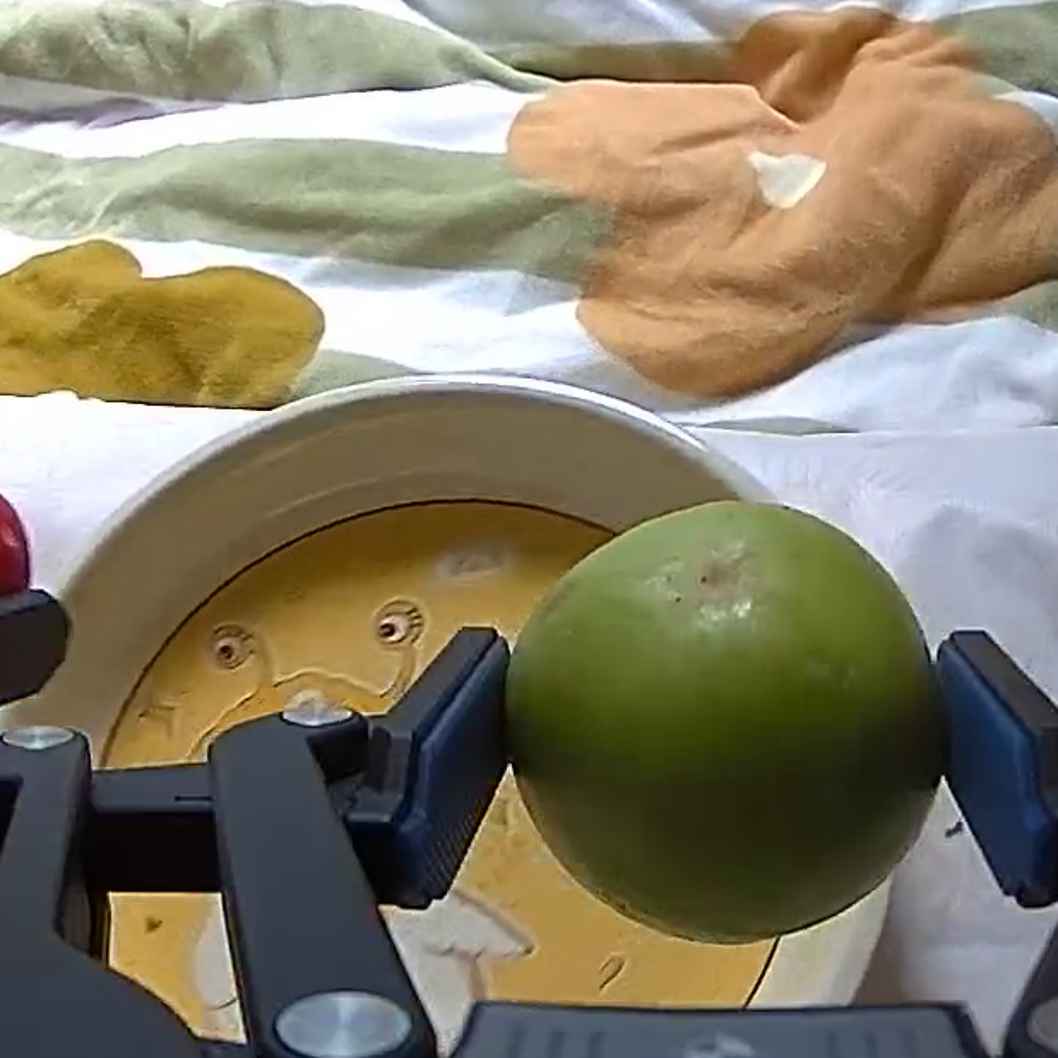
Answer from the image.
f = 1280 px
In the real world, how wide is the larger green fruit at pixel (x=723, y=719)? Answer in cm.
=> 4.3 cm
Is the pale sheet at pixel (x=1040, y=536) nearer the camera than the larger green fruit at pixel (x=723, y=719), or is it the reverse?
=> The larger green fruit
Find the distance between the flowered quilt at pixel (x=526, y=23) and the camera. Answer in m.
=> 0.713 m
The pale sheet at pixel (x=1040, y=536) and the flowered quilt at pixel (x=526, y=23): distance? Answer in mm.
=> 513 mm
